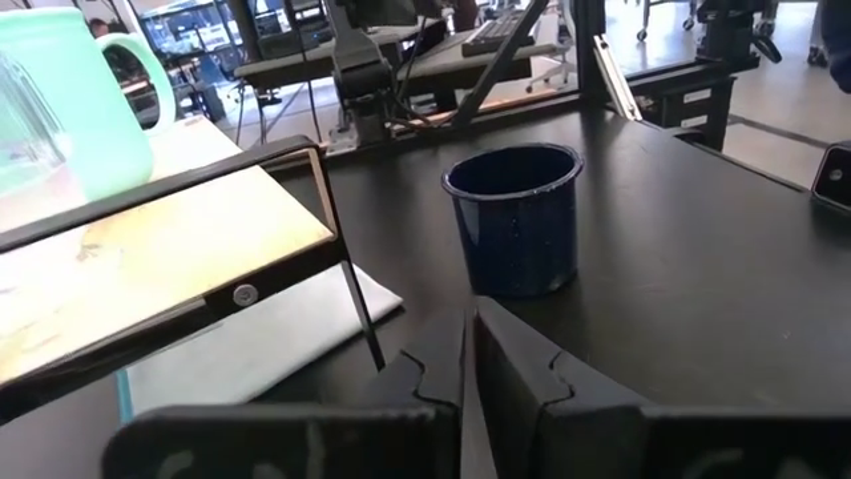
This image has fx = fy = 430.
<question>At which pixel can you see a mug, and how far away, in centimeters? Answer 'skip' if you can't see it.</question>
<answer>(516, 218), 28 centimeters</answer>
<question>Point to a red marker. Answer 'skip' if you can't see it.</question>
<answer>skip</answer>
